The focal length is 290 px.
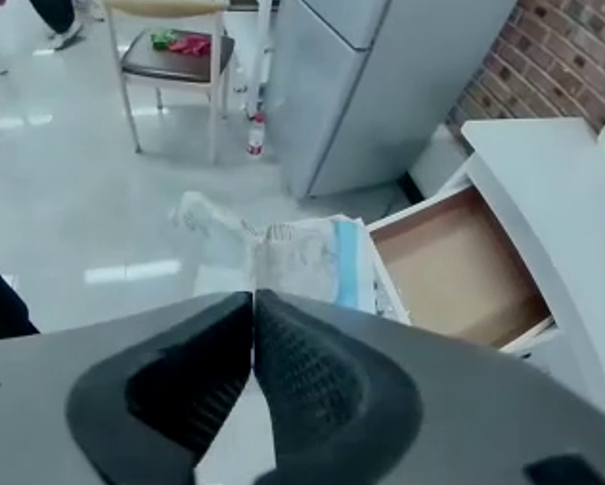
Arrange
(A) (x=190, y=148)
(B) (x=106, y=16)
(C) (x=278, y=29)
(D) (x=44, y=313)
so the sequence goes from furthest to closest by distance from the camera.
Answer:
(A) (x=190, y=148)
(C) (x=278, y=29)
(D) (x=44, y=313)
(B) (x=106, y=16)

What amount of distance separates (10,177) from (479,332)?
174.8cm

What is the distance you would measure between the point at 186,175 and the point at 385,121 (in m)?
0.859

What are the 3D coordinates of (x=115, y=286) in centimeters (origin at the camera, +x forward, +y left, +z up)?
(93.9, 64.7, -19.4)

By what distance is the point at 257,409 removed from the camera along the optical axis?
37.38 inches

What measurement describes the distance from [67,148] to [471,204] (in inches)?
62.52

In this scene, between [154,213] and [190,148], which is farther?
[190,148]

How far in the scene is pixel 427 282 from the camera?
25.78 inches

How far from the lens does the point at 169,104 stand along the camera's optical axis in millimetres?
1321

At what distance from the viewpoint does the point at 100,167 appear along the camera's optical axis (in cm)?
107.4

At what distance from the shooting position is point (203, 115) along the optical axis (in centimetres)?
135.3

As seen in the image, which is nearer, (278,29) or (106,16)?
(106,16)

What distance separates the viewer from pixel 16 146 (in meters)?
0.952

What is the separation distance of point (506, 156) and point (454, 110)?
33.76 inches

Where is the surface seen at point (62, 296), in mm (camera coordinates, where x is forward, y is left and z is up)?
(859, 826, -252)

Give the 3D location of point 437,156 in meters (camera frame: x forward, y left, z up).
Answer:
(1.279, -0.637, 0.364)

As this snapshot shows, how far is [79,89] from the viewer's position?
3.882ft

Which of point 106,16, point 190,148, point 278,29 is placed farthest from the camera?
point 190,148

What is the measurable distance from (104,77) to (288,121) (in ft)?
3.983

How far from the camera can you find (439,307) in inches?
25.19

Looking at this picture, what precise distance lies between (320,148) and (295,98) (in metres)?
0.237

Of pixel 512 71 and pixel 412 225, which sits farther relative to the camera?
pixel 512 71

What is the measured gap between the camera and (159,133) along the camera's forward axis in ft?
4.046
